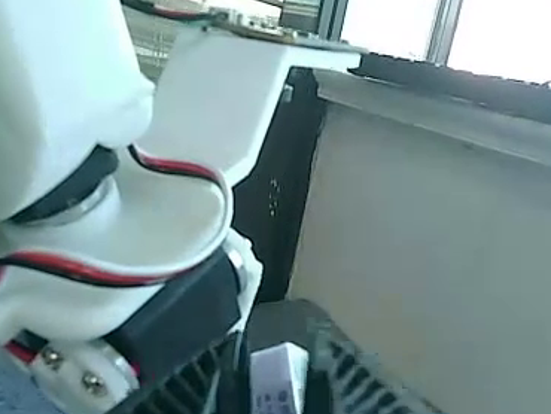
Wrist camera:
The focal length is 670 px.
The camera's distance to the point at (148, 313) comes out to 125 mm.
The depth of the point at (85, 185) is 128 mm.
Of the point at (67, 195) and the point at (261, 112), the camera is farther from the point at (261, 112).
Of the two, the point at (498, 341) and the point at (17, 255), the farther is the point at (498, 341).
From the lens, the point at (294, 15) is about 743 mm away.
